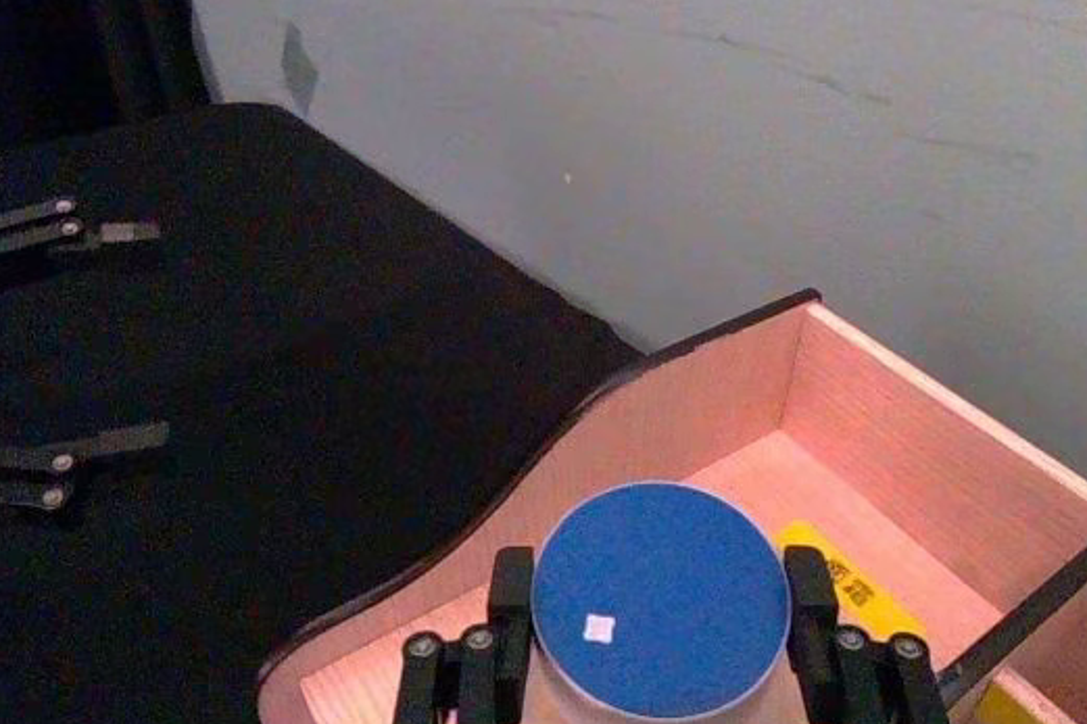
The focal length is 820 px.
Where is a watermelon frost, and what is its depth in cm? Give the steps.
Position in the image: (651, 606)
Endpoints: (541, 658), (776, 555)
Span in pixels = sqrt((776 - 541)^2 + (658 - 555)^2) = 257 px
Real span: about 4.6 cm
Distance from the camera = focal length * real span / span in pixels = 820 * 4.6 / 257 = 14.7 cm
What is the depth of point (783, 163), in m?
0.343
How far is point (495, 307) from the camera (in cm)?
49.0
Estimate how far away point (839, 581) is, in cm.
24.0
